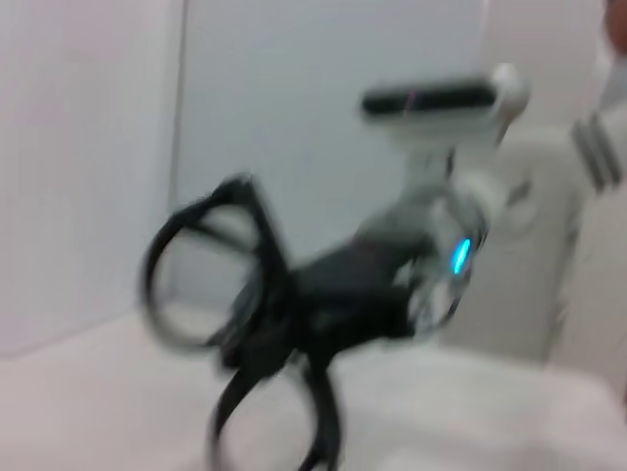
What's the distance from my viewpoint to pixel column 92, row 26? Measure in cm.

~61.4 cm

I'm wondering how far pixel column 118, row 167 is from pixel column 573, row 93. Measure in cm.

~131.7 cm

What distance is pixel column 573, row 93 from the camera at? Measure in cm.

~158.5 cm

Find the depth of pixel column 513, row 417. Measure in cm.

~56.0 cm

Find the depth of pixel column 258, row 439. Measure in cm.

~46.1 cm

